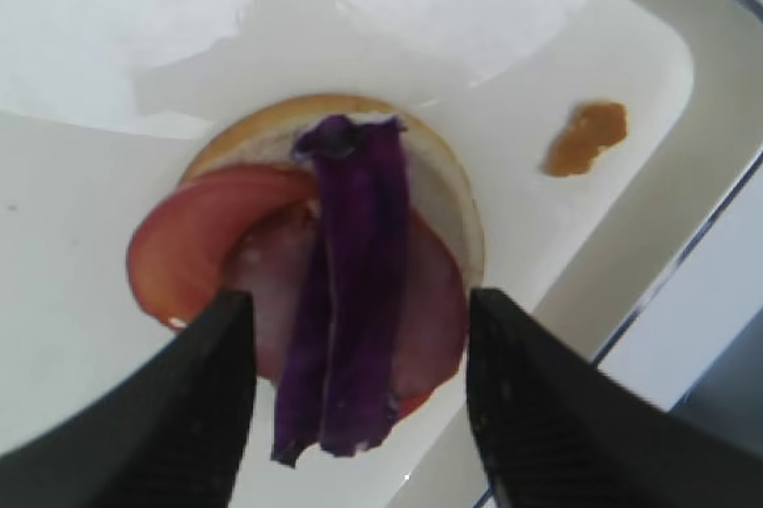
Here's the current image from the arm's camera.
Question: Where in the image do you see the cabbage, and how far from the camera (in metres)? Format: JSON
Answer: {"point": [350, 296], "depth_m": 0.142}

Question: What distance lies between the glossy red tomato slice and the tips of the gripper, in metres? Format: JSON
Answer: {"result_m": 0.060}

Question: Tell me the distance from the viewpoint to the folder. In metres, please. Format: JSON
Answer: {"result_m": null}

